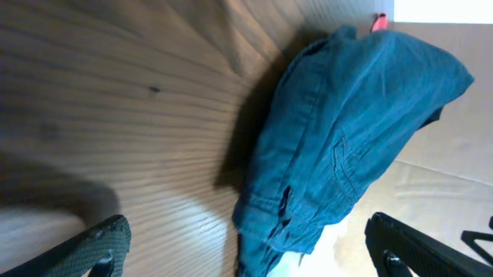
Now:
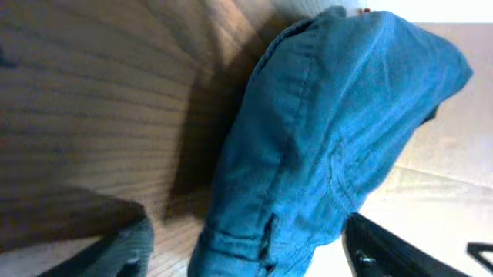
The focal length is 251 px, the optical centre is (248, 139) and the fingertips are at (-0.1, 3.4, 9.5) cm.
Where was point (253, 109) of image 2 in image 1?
[279, 113]
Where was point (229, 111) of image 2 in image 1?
[263, 114]
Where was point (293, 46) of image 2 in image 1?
[309, 64]
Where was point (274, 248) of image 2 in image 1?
[288, 211]
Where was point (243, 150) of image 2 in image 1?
[271, 140]
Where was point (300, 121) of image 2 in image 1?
[311, 122]
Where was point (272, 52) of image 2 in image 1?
[293, 68]
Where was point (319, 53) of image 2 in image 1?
[328, 71]
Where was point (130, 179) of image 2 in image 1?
[194, 156]
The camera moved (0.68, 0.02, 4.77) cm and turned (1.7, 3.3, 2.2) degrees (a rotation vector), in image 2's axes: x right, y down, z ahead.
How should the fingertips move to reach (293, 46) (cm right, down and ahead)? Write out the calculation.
Match in image 1: (309, 64)
Lens distortion: small
Without the rotation = (309, 64) rotated by (-1.7, -3.3, -2.2) degrees = (291, 71)
Shift in y = 71 − 46 = 25 px
Pixels from centre = 71 − 139 = -68 px
Depth = (focal length × move down − pixels from centre × move ahead) ÷ shift = (251 × 0.02 − (-68) × 4.77) ÷ 25 = (5.02 − (-324.36)) ÷ 25 = 329.38 ÷ 25 = 13.2 cm
Right of the camera = (x − centre x) × depth ÷ focal length = (293 − 248) × 13.2 ÷ 251 = 2.4 cm
Down from the camera = (y − centre y) × depth ÷ focal length = (46 − 139) × 13.2 ÷ 251 = -4.9 cm
Offset = (right, down, depth) − fingertips = (2.4, -4.9, 13.2) − (-0.1, 3.4, 9.5) = (2.5, -8.3, 3.7) cm
Is that point where the fingertips would close? no
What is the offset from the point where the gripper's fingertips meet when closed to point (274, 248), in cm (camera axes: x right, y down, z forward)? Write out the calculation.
Match in image 1: (288, 211)
Lens distortion: small
Without the rotation = (288, 211) rotated by (-1.7, -3.3, -2.2) degrees = (276, 217)
Shift in y = 217 − 248 = -31 px
Pixels from centre = 217 − 139 = 78 px
Depth = (focal length × move down − pixels from centre × move ahead) ÷ shift = (251 × 0.02 − 78 × 4.77) ÷ (-31) = (5.02 − 372.06) ÷ (-31) = -367.04 ÷ (-31) = 11.8 cm
Right of the camera = (x − centre x) × depth ÷ focal length = (274 − 248) × 11.8 ÷ 251 = 1.2 cm
Down from the camera = (y − centre y) × depth ÷ focal length = (248 − 139) × 11.8 ÷ 251 = 5.1 cm
Offset = (right, down, depth) − fingertips = (1.2, 5.1, 11.8) − (-0.1, 3.4, 9.5) = (1.3, 1.7, 2.3) cm
Is that point where the fingertips would close? no
